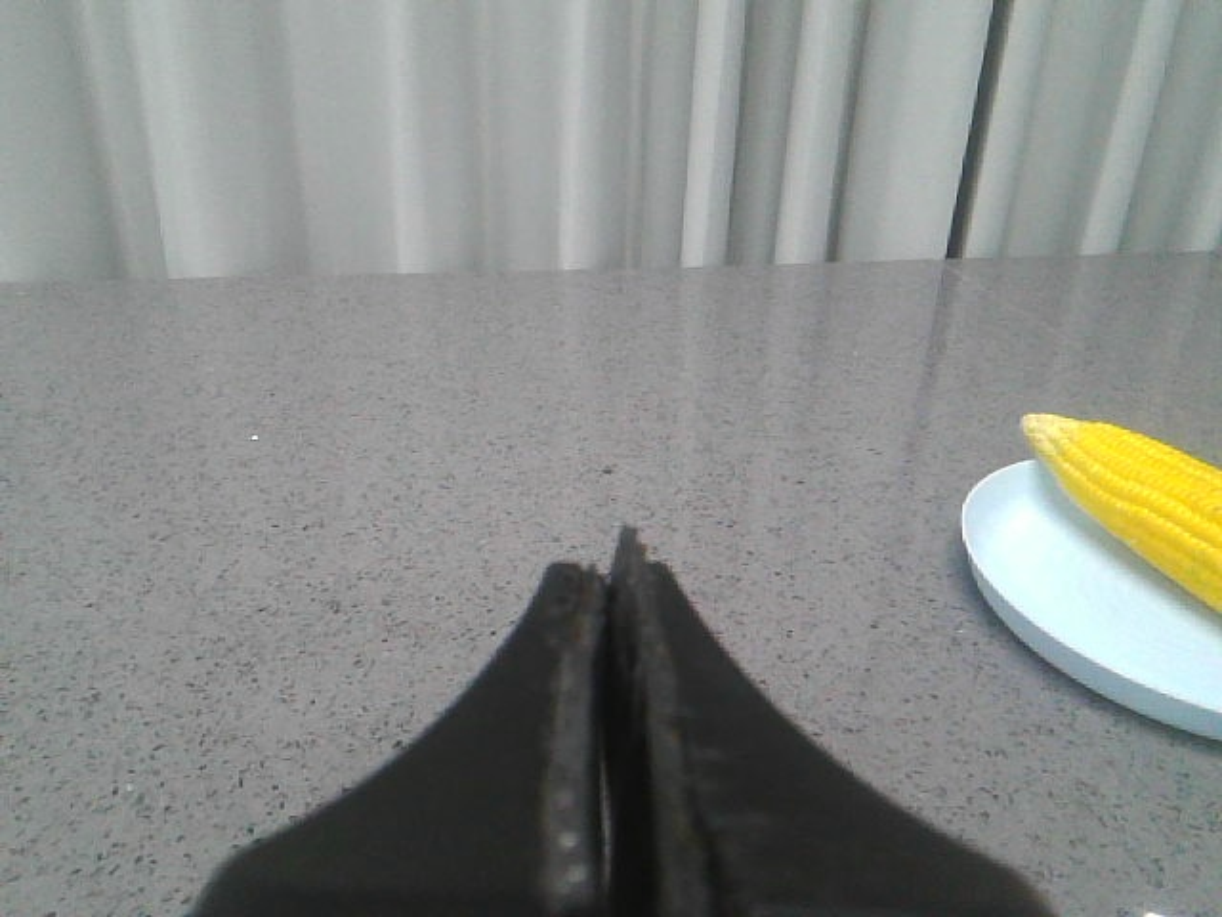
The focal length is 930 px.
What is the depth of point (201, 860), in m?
0.270
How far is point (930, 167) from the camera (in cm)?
81.2
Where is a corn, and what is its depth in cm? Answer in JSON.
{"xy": [1148, 491], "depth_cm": 39.4}
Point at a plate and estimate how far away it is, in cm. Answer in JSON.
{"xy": [1066, 587], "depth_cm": 39.6}
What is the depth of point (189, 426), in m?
0.512
